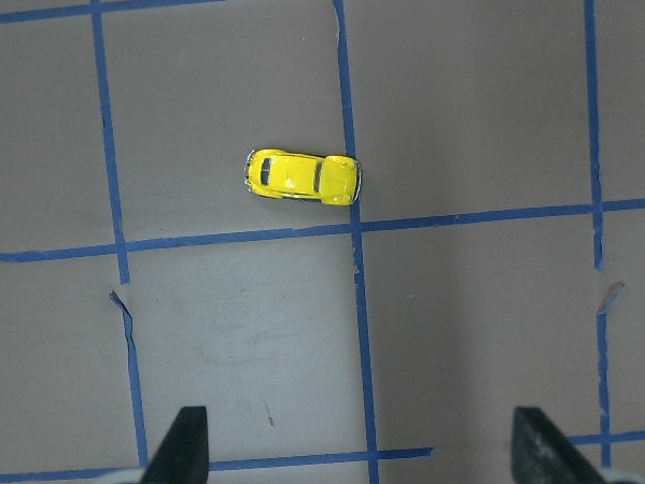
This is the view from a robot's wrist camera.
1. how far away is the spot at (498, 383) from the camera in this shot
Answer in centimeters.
51.5 centimeters
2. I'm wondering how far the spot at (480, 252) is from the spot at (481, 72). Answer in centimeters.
17.7 centimeters
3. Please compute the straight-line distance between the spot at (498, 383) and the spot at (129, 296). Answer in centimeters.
38.9 centimeters
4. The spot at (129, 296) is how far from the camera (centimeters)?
51.3 centimeters
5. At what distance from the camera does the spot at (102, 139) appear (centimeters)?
50.0 centimeters
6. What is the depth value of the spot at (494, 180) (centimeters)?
49.9 centimeters
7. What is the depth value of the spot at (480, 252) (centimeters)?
50.5 centimeters
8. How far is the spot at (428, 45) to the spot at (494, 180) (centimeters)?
14.8 centimeters
